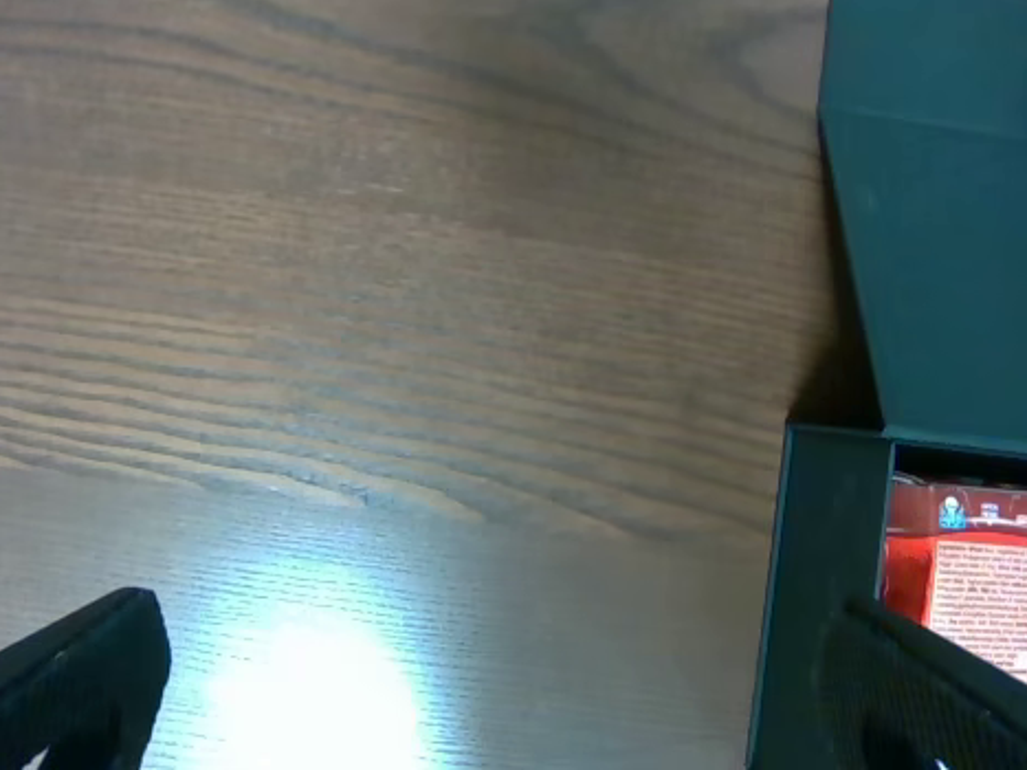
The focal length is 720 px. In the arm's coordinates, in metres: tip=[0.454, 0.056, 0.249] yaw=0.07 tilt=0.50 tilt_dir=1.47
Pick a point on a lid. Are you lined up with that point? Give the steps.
Lid: at (1001, 91)
Where the gripper would land: (436, 461)
Gap right in the image ~ 0.295 m
Gap up in the image ~ 0.196 m
Image right, in the arm's axes = (cos(yaw), sin(yaw)) = (cos(0.07), sin(0.07)) = (0.998, 0.070)
Image up, in the arm's axes = (-sin(yaw), cos(yaw)) = (-0.070, 0.998)
Move = gap right * image right + gap up * image up = 0.295 * (0.998, 0.070) + 0.196 * (-0.070, 0.998) = (0.281, 0.216) m
Goal = tip + move = (0.454, 0.056) + (0.281, 0.216) = (0.735, 0.272) m
Length of the move = sqrt(0.281**2 + 0.216**2) = 0.354 m
Lined up (within 0.02 m)? 0.354 >= 0.02, so no
